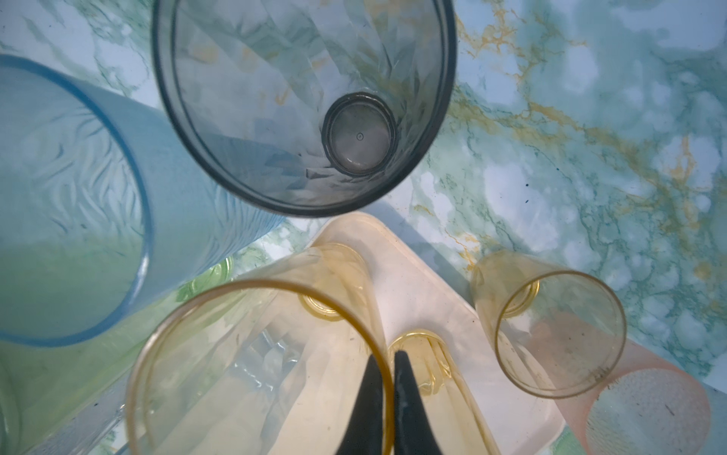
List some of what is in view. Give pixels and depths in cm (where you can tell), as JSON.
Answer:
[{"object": "tall amber translucent tumbler", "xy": [236, 367]}, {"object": "pale cream rectangular tray", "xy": [425, 283], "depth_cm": 21.9}, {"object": "ribbed blue tumbler", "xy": [70, 196]}, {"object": "smoky grey tumbler", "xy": [303, 98]}]

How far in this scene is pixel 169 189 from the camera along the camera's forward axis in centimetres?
8.2

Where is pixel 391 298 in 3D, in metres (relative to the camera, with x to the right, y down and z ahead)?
(0.007, 0.064, 0.222)

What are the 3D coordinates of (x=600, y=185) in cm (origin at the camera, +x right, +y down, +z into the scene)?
(17.6, -2.6, 20.8)

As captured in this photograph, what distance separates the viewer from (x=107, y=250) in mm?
127

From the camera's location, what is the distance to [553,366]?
0.167 metres

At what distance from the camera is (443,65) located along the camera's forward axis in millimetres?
70

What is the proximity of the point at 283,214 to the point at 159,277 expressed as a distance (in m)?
0.050

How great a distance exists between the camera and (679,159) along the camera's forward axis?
0.204 m

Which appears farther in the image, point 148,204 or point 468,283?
point 468,283

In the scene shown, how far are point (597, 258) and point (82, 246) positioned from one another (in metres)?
0.337

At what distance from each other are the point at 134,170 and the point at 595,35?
0.938ft

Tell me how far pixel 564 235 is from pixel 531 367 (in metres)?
0.107

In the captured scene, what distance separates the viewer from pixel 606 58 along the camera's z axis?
19.4cm

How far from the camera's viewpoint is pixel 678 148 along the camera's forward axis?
0.202m

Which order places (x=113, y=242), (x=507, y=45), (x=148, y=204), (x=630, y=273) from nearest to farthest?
1. (x=148, y=204)
2. (x=113, y=242)
3. (x=507, y=45)
4. (x=630, y=273)

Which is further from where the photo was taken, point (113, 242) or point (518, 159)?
point (518, 159)

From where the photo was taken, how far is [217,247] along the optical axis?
0.116m
